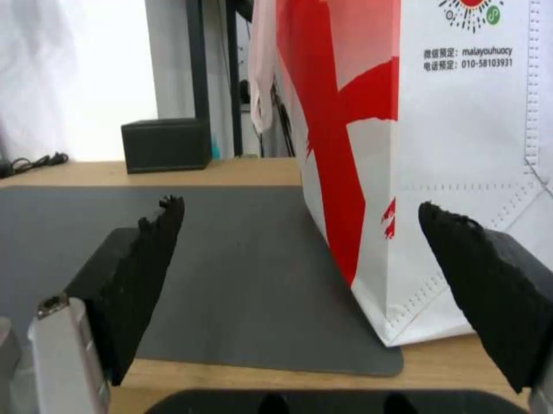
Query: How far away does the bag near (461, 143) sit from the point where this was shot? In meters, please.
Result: About 0.201 meters.
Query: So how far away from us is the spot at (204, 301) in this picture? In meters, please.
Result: About 0.278 meters.
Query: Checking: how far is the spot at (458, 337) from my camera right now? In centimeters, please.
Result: About 21.8 centimeters.
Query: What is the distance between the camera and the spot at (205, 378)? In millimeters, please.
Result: About 203 millimeters.
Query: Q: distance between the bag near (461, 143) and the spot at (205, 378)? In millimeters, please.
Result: About 225 millimeters.
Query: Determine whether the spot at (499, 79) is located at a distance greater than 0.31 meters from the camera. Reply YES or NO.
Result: NO.
